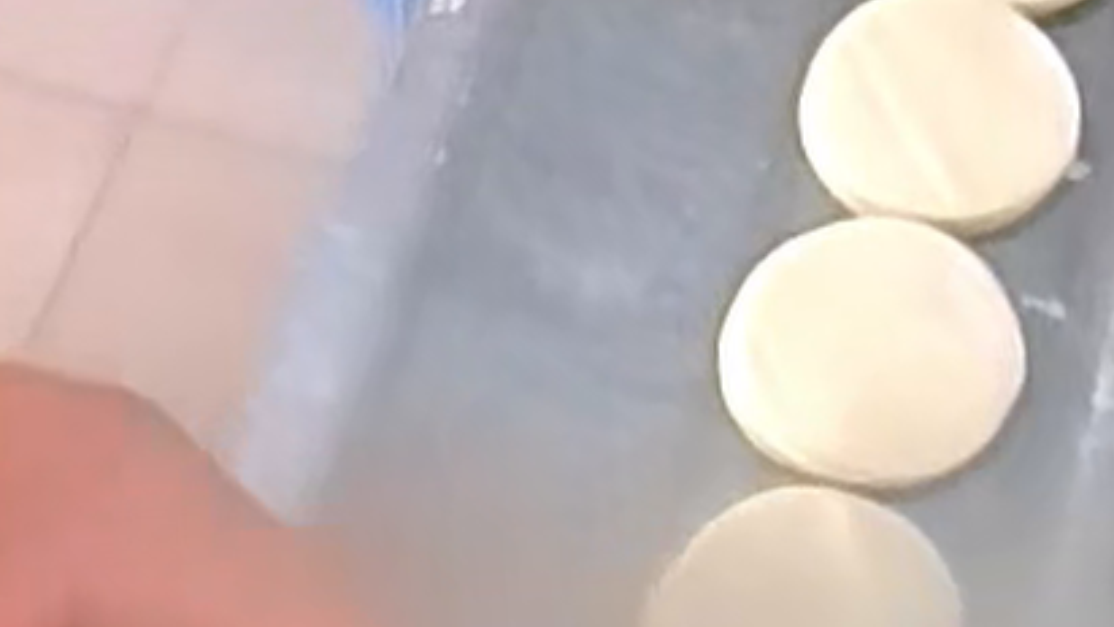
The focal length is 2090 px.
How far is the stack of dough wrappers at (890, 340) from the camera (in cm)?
64.0
